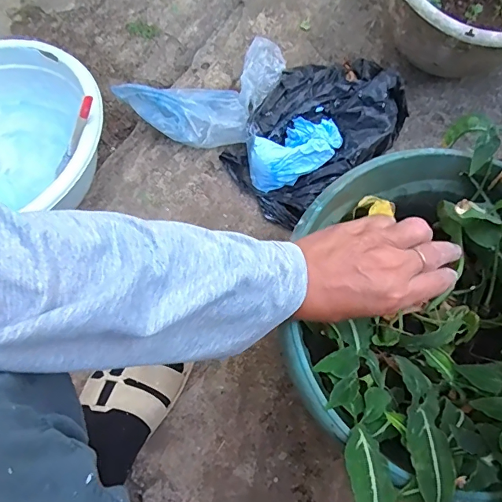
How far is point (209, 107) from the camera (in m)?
0.595
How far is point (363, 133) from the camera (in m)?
0.557
